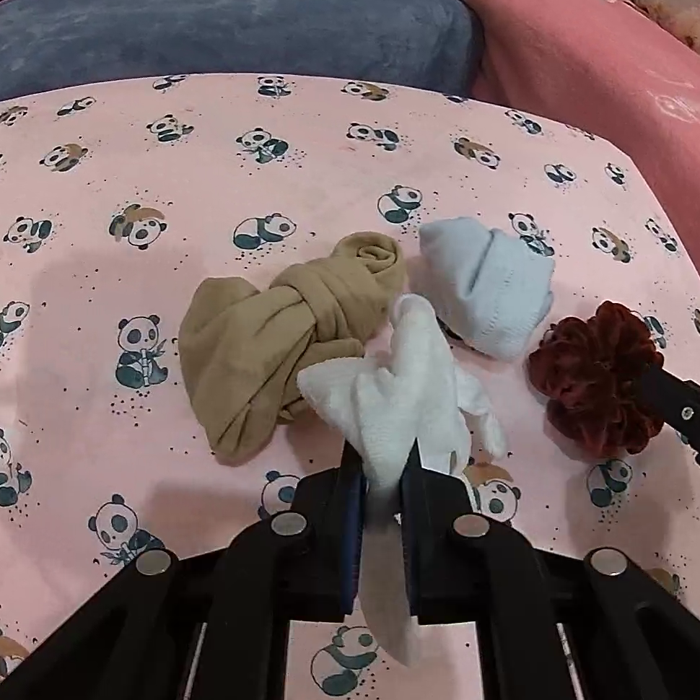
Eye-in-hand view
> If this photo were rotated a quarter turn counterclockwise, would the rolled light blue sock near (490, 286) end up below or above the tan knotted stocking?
above
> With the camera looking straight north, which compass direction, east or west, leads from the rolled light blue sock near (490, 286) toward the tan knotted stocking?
west
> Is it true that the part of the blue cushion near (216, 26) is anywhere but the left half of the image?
no
